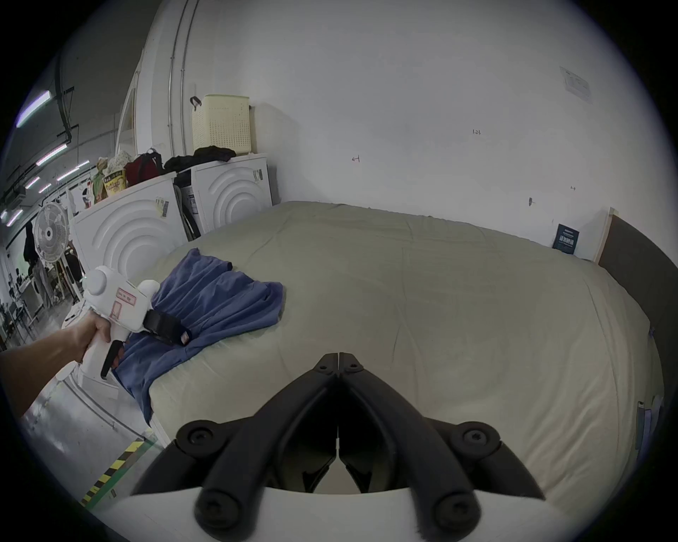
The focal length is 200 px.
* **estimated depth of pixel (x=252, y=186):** 1.13 m
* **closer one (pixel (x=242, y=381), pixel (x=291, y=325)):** pixel (x=242, y=381)
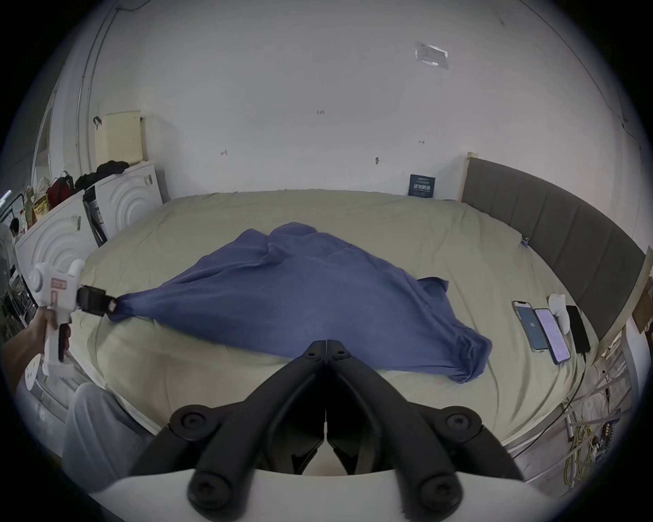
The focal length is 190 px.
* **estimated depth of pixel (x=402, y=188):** 1.13 m
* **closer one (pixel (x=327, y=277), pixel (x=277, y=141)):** pixel (x=327, y=277)
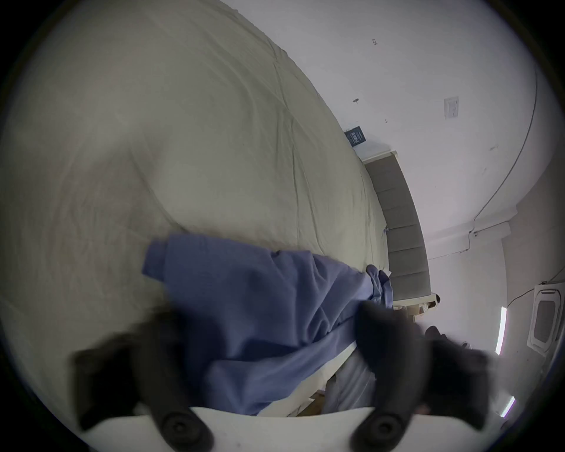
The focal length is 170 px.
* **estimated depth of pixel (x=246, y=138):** 0.24 m
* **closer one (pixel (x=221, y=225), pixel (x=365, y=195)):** pixel (x=221, y=225)
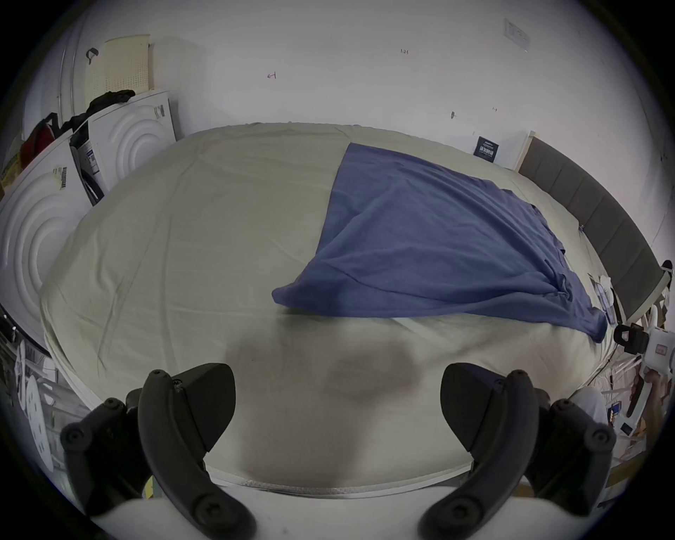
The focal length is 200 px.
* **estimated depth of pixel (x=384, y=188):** 0.34 m
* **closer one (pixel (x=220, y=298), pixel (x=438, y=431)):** pixel (x=438, y=431)
